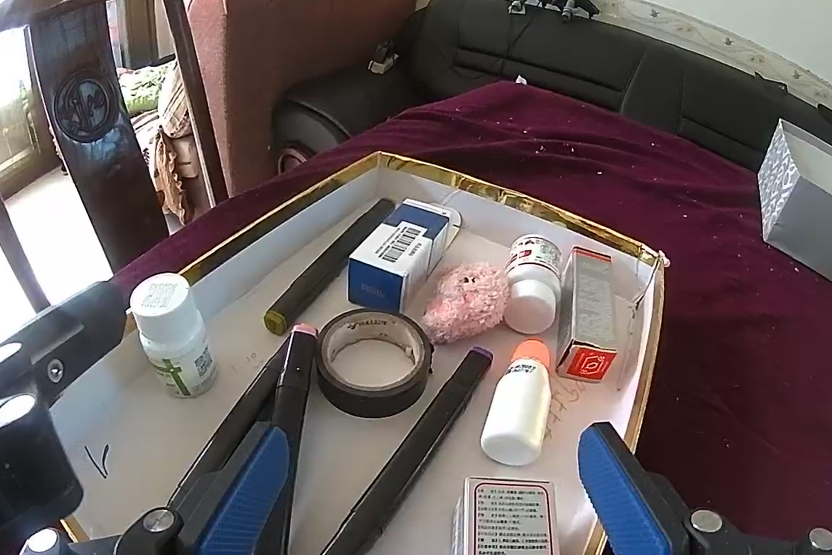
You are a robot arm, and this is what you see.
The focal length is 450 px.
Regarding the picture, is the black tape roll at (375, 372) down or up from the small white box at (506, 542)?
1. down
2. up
2

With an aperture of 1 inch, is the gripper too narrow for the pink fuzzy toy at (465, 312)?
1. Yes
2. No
1

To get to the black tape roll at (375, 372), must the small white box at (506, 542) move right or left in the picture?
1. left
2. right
1

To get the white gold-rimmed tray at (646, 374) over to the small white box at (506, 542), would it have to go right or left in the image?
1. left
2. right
1

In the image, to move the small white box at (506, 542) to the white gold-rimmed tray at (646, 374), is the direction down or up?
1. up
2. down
1

